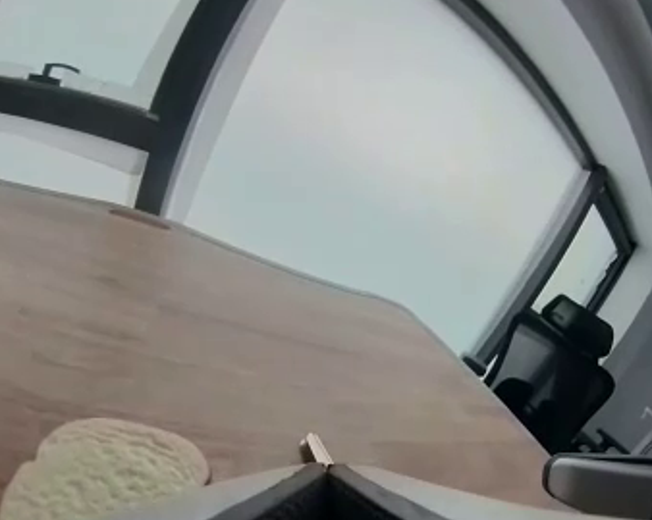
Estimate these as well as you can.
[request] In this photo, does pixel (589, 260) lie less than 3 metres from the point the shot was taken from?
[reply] yep
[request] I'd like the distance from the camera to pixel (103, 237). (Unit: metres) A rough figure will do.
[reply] Its depth is about 0.38 metres.
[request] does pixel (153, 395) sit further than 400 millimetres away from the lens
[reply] nope
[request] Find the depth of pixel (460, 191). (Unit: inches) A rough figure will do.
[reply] Looks like 44 inches.
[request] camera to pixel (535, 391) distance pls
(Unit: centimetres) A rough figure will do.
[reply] The depth is 95 centimetres.
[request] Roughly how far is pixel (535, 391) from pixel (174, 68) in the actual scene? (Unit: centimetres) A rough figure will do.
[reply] That's roughly 163 centimetres.
